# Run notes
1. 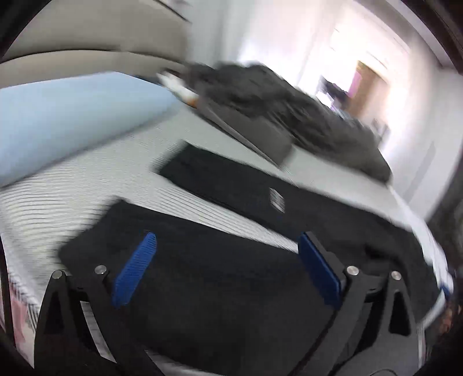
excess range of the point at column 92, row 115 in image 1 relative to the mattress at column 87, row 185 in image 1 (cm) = 6.1
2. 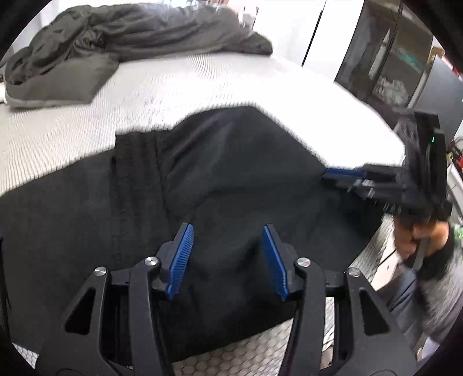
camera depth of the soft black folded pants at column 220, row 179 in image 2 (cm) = 16.9
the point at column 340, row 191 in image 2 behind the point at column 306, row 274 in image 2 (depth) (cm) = 11.0
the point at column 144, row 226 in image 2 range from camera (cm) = 13.6
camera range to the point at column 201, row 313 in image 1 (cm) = 15.1
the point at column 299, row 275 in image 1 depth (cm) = 23.2
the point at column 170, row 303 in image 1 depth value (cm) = 15.0
